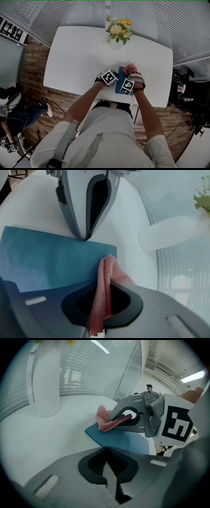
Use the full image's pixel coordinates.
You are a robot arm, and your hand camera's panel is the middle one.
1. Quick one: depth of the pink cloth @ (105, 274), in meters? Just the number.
0.111
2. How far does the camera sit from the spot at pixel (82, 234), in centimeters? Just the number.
8.9
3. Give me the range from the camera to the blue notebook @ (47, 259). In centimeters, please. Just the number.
7.5
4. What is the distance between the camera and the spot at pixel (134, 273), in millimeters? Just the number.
194
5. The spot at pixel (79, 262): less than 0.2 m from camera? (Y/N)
Y
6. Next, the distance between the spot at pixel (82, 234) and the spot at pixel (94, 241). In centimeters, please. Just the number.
4.6
